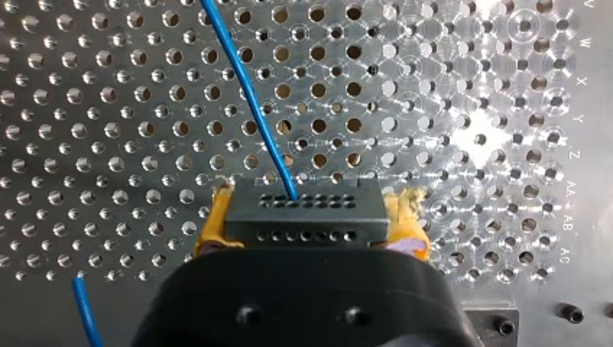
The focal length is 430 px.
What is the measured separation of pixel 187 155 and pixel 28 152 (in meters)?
0.096

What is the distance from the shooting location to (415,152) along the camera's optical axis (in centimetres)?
26.2

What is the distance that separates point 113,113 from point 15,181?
0.076 meters

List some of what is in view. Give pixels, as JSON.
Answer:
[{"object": "connector", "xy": [302, 207]}]

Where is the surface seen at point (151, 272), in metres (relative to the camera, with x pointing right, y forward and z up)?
(-0.098, 0.273, -0.054)

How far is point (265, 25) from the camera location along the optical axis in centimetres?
25.4

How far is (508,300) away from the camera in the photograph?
0.272 m

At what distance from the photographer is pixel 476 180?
26.6 cm

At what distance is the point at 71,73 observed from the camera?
0.252 meters

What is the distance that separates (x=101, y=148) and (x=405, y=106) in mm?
183

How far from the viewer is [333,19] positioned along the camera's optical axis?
0.814 feet

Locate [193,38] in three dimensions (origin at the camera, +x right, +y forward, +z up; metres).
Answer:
(-0.067, 0.255, 0.086)

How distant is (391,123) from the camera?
259mm

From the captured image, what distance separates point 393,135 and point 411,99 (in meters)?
0.023

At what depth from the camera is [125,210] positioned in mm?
266
